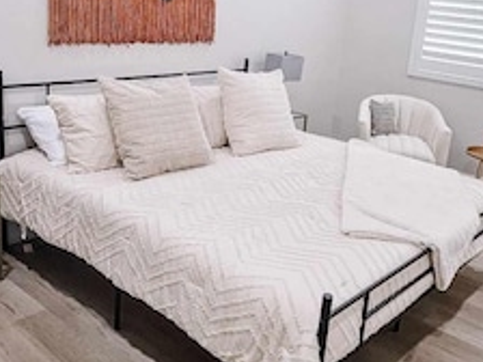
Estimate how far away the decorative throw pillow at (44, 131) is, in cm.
305.3
